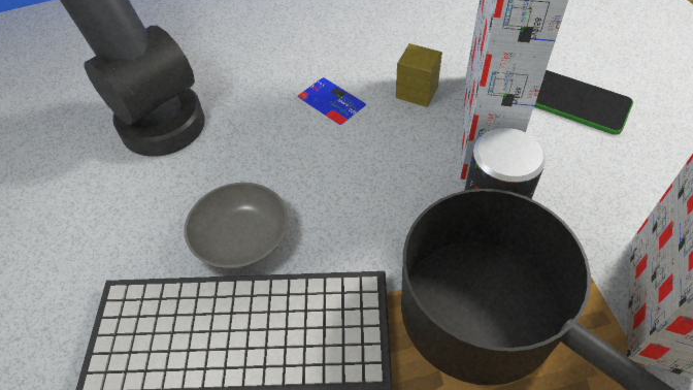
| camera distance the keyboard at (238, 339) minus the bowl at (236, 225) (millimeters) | -102 |
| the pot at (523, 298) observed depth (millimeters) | 572 |
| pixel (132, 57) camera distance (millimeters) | 639 |
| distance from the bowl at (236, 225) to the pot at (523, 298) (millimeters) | 333 |
